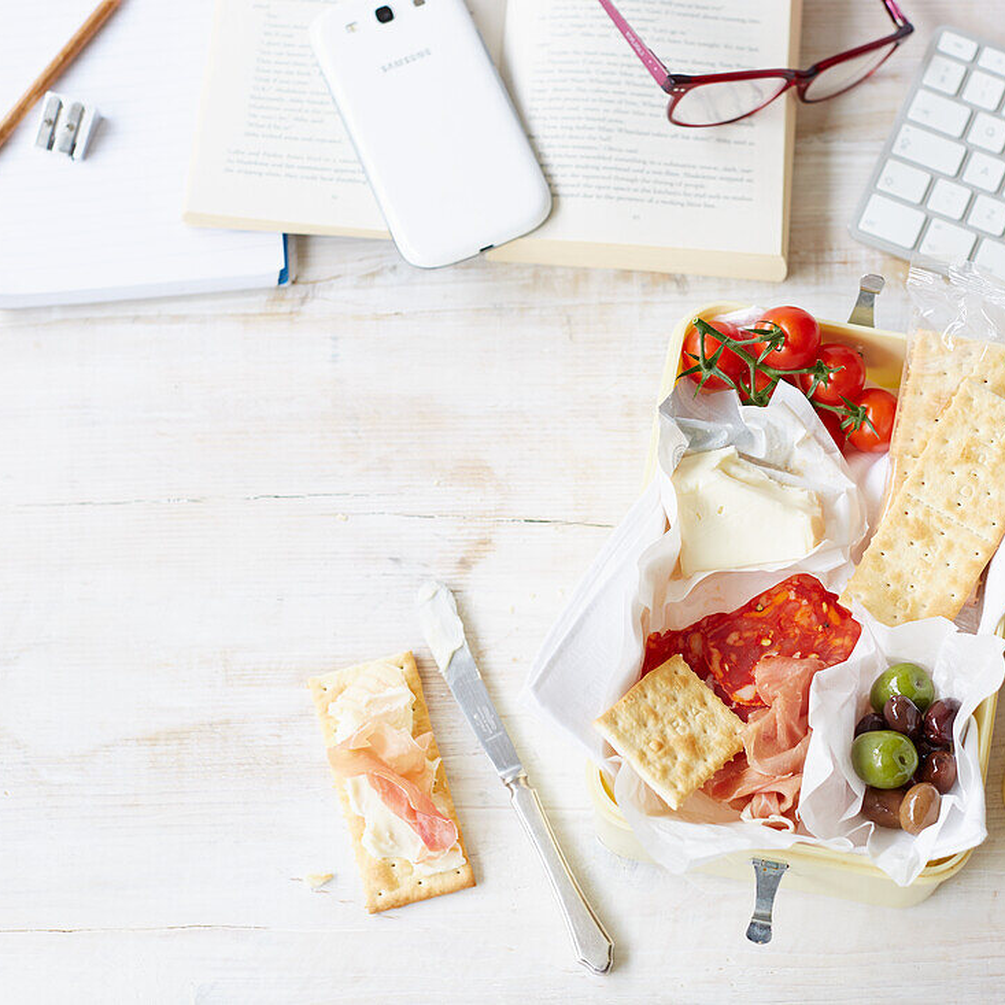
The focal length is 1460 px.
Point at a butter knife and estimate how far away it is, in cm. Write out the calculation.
Position in the image: (509, 767)
Opposite edges: (422, 588), (606, 972)
Apparent size = √((606 - 422)² + (972 - 588)²) = 426 px
Physical size ≈ 17.7 cm
Depth = focal length · physical size / apparent size = 1460 · 17.7 / 426 = 60.7 cm
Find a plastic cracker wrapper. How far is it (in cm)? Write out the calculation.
Position in the image: (959, 350)
Opposite edges: (886, 495), (996, 281)
Apparent size = √((996 - 886)² + (495 - 281)²) = 241 px
Physical size ≈ 9.1 cm
Depth = focal length · physical size / apparent size = 1460 · 9.1 / 241 = 55.1 cm
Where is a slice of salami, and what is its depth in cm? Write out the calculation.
Position in the image: (760, 638)
Opposite edges: (642, 672), (849, 613)
Apparent size = √((849 - 642)² + (672 - 613)²) = 215 px
Physical size ≈ 8.3 cm
Depth = focal length · physical size / apparent size = 1460 · 8.3 / 215 = 56.4 cm
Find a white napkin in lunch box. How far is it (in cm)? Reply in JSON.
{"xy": [668, 602], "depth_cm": 55.8}
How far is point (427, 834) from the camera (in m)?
0.590
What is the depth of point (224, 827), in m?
0.613
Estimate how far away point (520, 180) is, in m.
0.624
